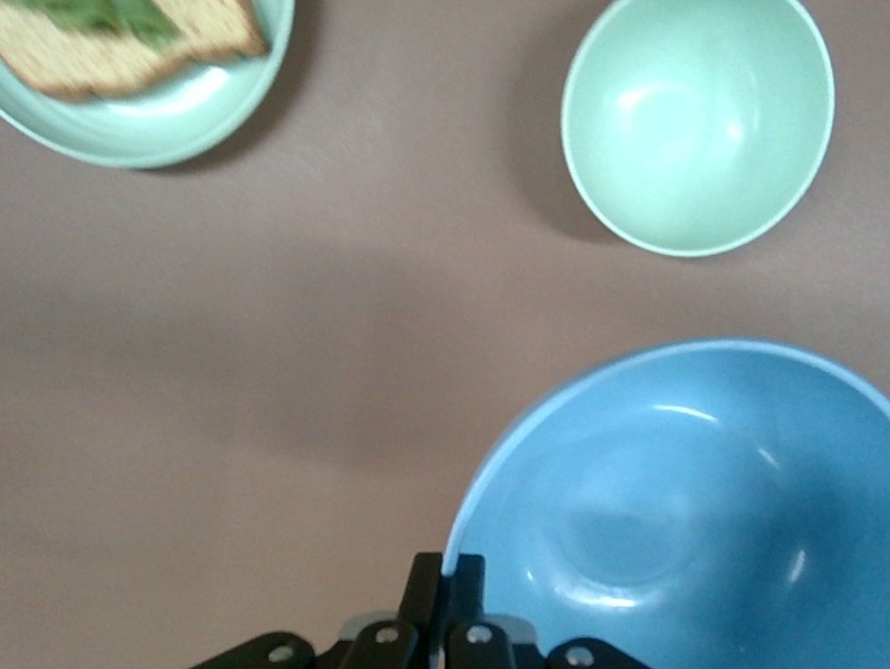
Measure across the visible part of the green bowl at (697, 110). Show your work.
Physical span: about 13.6 cm
Edges: (562, 128), (831, 128)
Apparent span = 831 - 562 = 269 px
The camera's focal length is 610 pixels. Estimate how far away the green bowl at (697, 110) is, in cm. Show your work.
Distance = focal length * physical span / apparent span = 610 * 13.6 / 269 = 30.8 cm
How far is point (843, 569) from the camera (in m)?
0.17
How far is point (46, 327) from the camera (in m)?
0.38
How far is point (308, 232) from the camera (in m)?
0.37
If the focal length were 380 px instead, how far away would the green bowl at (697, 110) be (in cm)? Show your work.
Distance = focal length * physical span / apparent span = 380 * 13.6 / 269 = 19.2 cm
